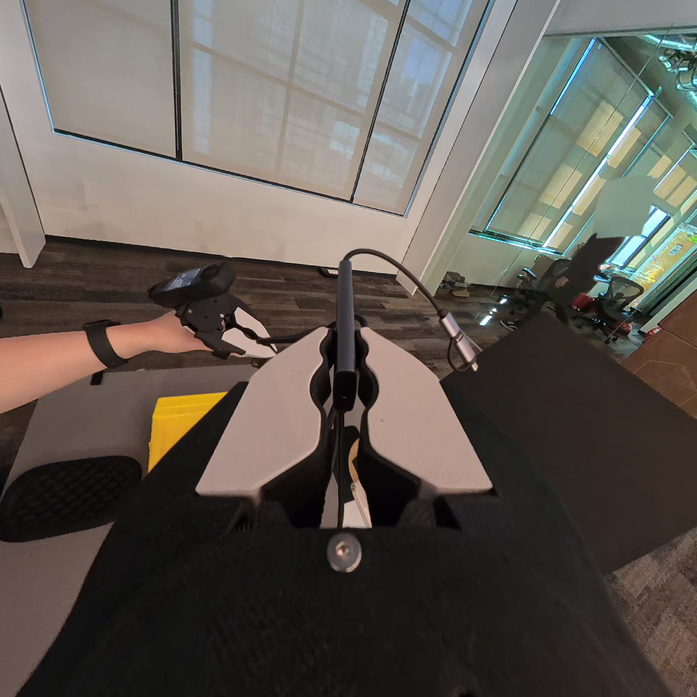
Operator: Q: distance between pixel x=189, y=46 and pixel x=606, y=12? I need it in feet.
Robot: 9.4
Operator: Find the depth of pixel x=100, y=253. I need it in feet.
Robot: 7.6
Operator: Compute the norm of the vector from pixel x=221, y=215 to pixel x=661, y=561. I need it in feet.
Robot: 12.7
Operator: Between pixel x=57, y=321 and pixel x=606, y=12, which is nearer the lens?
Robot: pixel x=57, y=321
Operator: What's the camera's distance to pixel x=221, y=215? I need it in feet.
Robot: 8.5
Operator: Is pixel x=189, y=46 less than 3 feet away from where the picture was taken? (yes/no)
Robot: No
